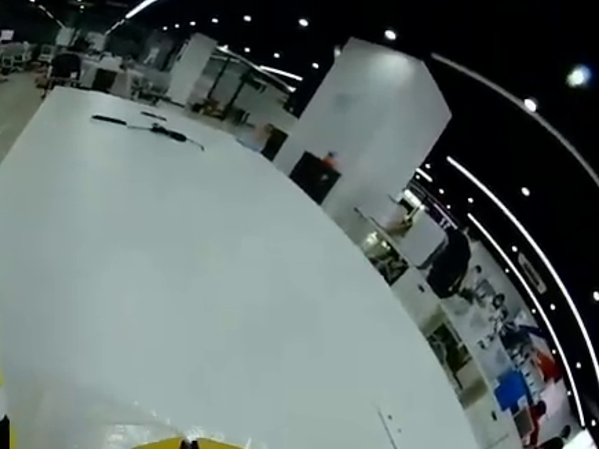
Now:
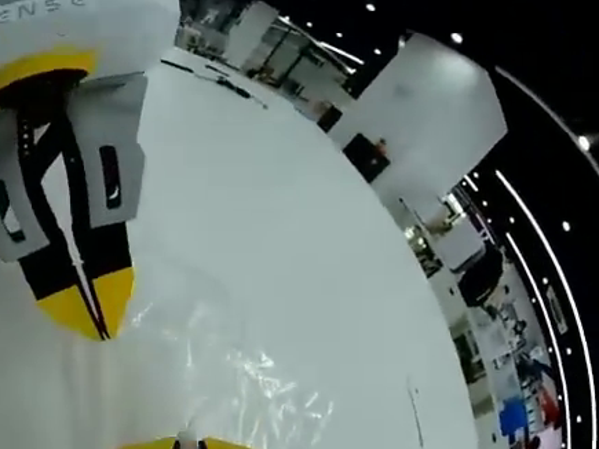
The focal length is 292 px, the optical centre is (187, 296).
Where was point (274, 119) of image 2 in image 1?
[214, 157]
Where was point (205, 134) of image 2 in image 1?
[134, 194]
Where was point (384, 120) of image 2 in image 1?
[329, 133]
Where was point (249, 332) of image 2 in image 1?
[182, 407]
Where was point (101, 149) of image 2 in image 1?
moved
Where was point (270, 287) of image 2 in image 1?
[204, 353]
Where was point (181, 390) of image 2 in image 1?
out of view
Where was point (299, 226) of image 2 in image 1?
[238, 275]
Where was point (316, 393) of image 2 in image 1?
out of view
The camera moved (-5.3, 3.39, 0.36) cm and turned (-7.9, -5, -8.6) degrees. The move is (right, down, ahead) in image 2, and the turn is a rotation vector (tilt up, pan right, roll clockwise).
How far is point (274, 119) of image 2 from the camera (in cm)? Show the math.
In image 1: (214, 157)
Lens distortion: too large to triangulate
Depth by eye ~ 83.1 cm
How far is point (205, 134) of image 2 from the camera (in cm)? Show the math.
In image 1: (134, 194)
Lens distortion: too large to triangulate
Depth by eye ~ 47.0 cm
